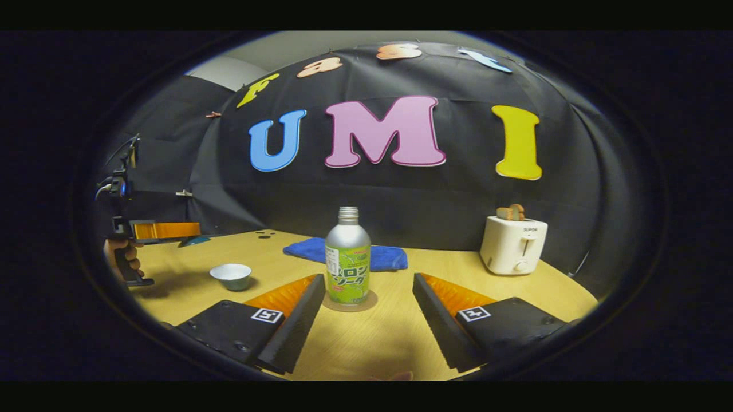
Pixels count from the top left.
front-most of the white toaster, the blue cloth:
the white toaster
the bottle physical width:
63mm
